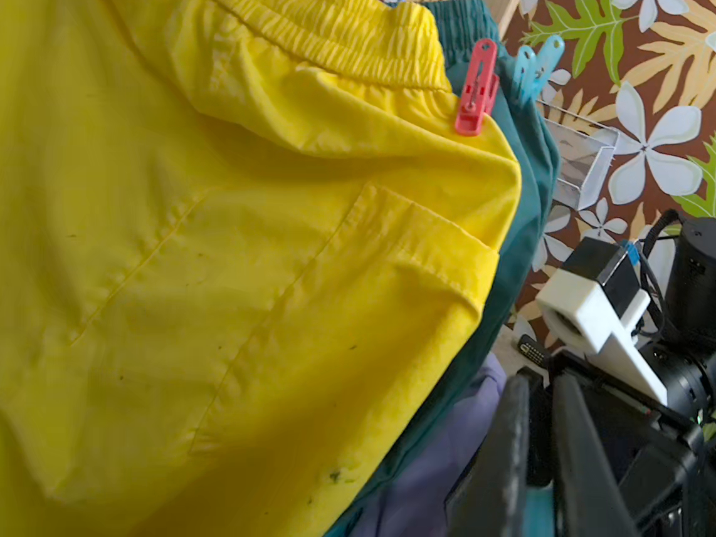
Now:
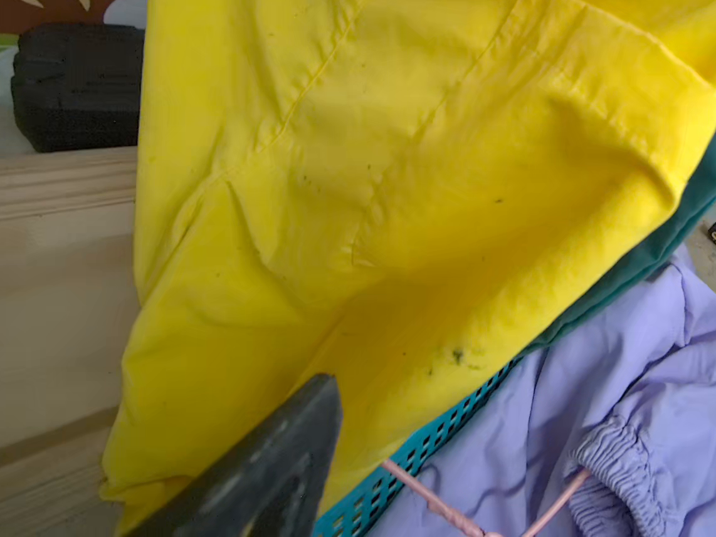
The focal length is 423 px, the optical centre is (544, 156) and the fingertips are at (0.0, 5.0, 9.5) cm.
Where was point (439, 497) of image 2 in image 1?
out of view
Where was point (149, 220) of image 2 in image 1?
out of view
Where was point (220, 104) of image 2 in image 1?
out of view
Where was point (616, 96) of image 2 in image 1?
[439, 259]
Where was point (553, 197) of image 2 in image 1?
[397, 333]
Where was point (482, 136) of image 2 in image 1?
[345, 299]
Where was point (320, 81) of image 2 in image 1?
[142, 276]
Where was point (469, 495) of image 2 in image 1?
out of view
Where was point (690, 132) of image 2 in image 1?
[482, 274]
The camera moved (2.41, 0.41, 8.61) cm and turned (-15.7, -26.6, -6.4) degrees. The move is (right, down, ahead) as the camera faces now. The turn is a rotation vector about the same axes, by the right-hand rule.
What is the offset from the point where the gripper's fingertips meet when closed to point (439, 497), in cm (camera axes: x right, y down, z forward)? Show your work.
Same point in image 1: out of view, so can't triangulate
Depth by eye ~ 24.2 cm
Right of the camera ~ -6.0 cm
Down from the camera ~ 18.3 cm
Offset = (right, down, depth) - fingertips = (-6.0, 18.3, 24.2) - (0.0, 5.0, 9.5) = (-6.0, 13.3, 14.7) cm
Is that point where the fingertips would close? no
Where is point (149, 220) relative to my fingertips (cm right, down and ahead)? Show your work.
Same point in image 1: out of view, so can't triangulate
Depth by eye ~ 23.3 cm
Right of the camera ~ -21.8 cm
Down from the camera ~ 3.3 cm
Offset = (right, down, depth) - fingertips = (-21.8, 3.3, 23.3) - (0.0, 5.0, 9.5) = (-21.8, -1.7, 13.8) cm
Is that point where the fingertips would close? no
